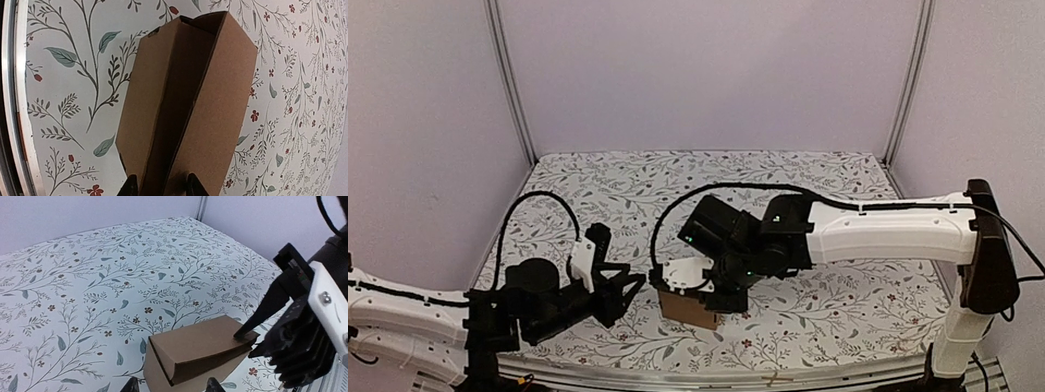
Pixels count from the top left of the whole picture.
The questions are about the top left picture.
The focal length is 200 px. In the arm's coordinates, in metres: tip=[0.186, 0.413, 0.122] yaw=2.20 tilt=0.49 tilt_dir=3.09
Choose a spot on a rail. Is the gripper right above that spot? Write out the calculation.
Rail: pixel (8, 56)
Going straight down, the gripper lands at: (161, 182)
Offset right in the image: about -0.123 m
Offset up in the image: about 0.075 m
Image right, in the arm's axes = (cos(yaw), sin(yaw)) = (cos(2.20), sin(2.20)) = (-0.589, 0.808)
Image up, in the arm's axes = (-sin(yaw), cos(yaw)) = (-0.808, -0.589)
Move = offset right * image right + offset up * image up = -0.123 * (-0.589, 0.808) + 0.075 * (-0.808, -0.589) = (0.012, -0.144) m
Target = tip + move = (0.186, 0.413) + (0.012, -0.144) = (0.198, 0.269) m
Distance to move = sqrt(0.012^2 + (-0.144)^2) = 0.144 m
Lined up (within 0.02 m)? 0.144 >= 0.02, so no
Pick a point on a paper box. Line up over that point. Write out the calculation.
Paper box: pixel (205, 98)
Going straight down, the gripper lands at: (161, 182)
Offset right in the image: about 0.021 m
Offset up in the image: about 0.043 m
Image right, in the arm's axes = (cos(yaw), sin(yaw)) = (cos(2.20), sin(2.20)) = (-0.589, 0.808)
Image up, in the arm's axes = (-sin(yaw), cos(yaw)) = (-0.808, -0.589)
Move = offset right * image right + offset up * image up = 0.021 * (-0.589, 0.808) + 0.043 * (-0.808, -0.589) = (-0.047, -0.008) m
Target = tip + move = (0.186, 0.413) + (-0.047, -0.008) = (0.139, 0.405) m
Distance to move = sqrt((-0.047)^2 + (-0.008)^2) = 0.048 m
Lined up before the move (within 0.02 m)? 0.048 >= 0.02, so no
